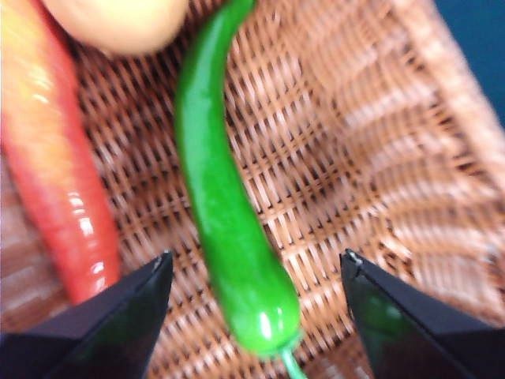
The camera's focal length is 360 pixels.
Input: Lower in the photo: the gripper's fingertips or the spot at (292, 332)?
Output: The spot at (292, 332).
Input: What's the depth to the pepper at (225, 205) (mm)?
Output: 146 mm.
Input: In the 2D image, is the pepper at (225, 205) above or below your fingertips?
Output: Above.
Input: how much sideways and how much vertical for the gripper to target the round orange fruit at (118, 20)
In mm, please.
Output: Left: 53 mm, up: 84 mm.
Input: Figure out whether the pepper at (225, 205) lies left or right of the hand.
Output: Left.
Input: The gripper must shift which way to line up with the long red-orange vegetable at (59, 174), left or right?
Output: Left.
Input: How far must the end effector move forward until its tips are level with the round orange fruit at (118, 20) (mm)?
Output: 36 mm.
